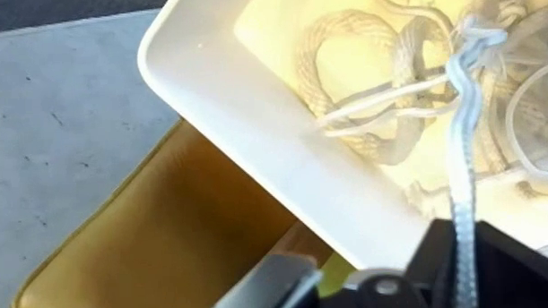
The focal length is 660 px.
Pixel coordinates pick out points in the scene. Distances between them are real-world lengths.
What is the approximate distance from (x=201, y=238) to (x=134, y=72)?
1.823ft

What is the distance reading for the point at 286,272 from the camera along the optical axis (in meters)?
0.131

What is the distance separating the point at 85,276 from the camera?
48.6 centimetres

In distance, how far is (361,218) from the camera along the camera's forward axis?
52.4cm

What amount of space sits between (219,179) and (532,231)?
0.948 ft

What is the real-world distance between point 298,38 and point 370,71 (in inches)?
2.82

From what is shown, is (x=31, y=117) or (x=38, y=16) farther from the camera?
(x=38, y=16)

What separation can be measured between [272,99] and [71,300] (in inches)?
9.13

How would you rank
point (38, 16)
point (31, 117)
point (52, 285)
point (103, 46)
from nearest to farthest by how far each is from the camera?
point (52, 285)
point (31, 117)
point (103, 46)
point (38, 16)

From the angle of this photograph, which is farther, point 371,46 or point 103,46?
point 103,46

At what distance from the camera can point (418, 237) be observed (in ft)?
1.857

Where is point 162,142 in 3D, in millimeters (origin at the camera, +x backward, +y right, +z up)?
(-622, -101, 10)

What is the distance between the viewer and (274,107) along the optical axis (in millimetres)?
575

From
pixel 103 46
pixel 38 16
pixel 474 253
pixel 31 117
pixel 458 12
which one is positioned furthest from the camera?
pixel 38 16

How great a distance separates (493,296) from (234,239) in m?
0.442

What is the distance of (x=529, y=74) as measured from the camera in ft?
1.766

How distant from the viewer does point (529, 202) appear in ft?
1.856

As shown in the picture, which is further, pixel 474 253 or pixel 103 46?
pixel 103 46

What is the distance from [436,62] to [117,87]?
57.6cm

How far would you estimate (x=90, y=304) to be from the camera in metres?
0.472

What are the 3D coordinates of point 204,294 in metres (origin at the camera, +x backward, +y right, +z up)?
(-0.531, -0.054, -0.113)

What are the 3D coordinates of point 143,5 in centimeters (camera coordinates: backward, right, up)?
(-146.2, -27.2, 31.5)

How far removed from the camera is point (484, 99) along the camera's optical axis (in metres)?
0.548
